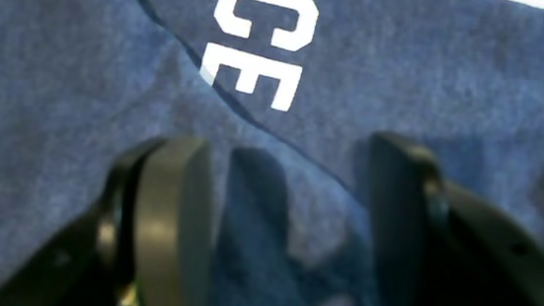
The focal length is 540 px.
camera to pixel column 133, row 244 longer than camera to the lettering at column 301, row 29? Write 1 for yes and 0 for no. 0
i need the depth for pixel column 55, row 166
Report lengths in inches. The camera is 6.4 in from pixel column 55, row 166.
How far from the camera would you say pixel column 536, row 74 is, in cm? Around 16.0 cm.
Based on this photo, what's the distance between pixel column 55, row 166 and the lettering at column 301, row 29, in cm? Just about 9.2 cm.
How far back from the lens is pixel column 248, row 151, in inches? About 6.3 in from the camera.
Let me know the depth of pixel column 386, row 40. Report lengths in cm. Roughly 17.3 cm.
